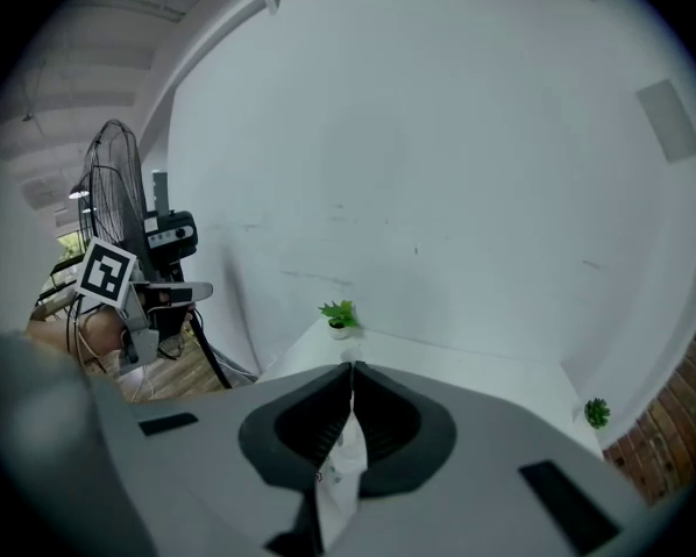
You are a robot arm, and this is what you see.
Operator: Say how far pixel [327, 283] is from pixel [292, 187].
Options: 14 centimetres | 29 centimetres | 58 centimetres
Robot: 29 centimetres
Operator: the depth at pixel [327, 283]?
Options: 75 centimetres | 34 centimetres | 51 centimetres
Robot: 51 centimetres
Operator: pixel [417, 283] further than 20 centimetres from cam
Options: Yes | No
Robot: Yes
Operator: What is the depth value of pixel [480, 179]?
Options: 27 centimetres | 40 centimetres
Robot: 27 centimetres
